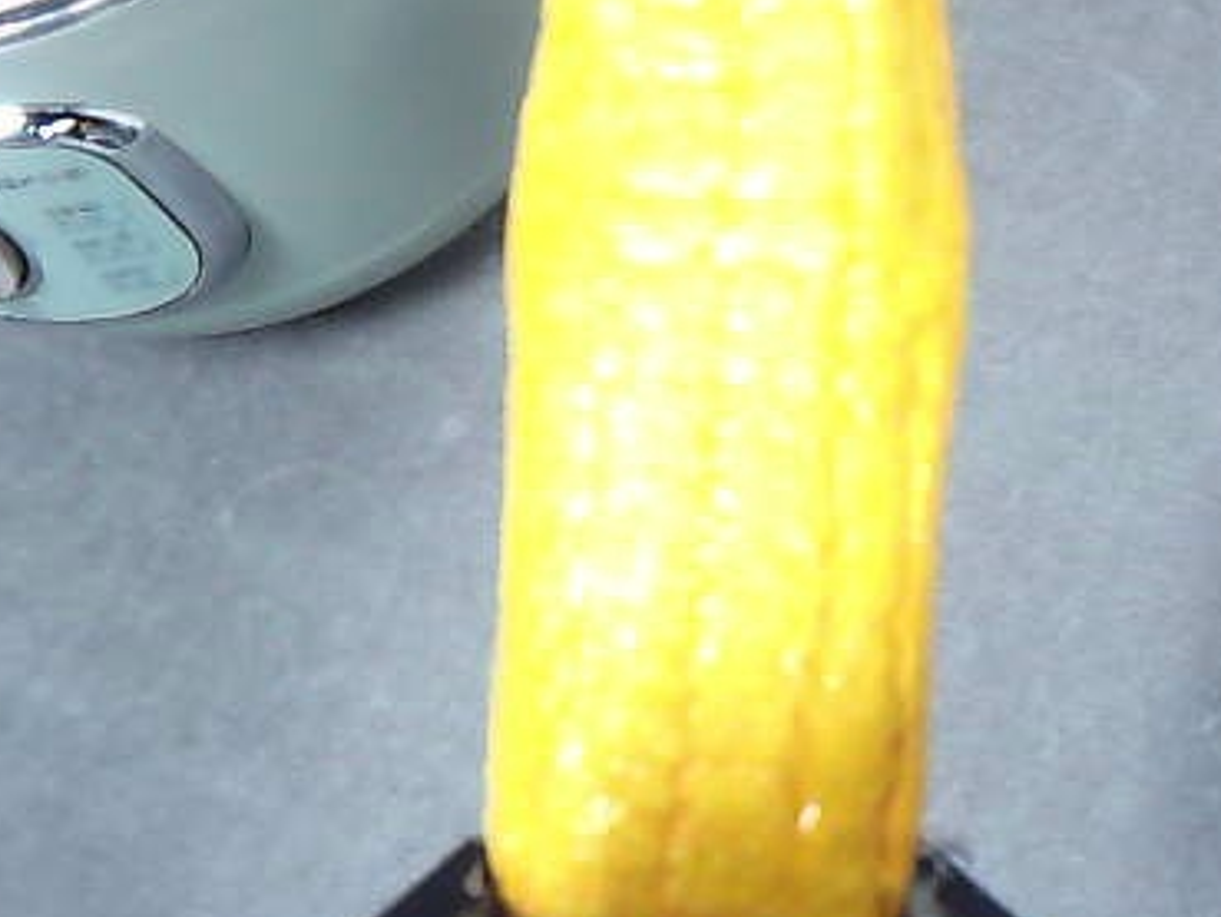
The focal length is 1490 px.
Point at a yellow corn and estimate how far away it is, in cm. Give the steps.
Location: (723, 465)
Opposite edges: (500, 535), (936, 552)
Apparent size = sqrt((936 - 500)**2 + (552 - 535)**2) = 436 px
Real size ~ 3.3 cm
Distance = focal length * real size / apparent size = 1490 * 3.3 / 436 = 11.3 cm
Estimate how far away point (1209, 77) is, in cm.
39.0
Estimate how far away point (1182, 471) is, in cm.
36.1
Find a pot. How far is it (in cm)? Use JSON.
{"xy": [64, 100], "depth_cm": 29.8}
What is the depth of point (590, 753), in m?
0.110
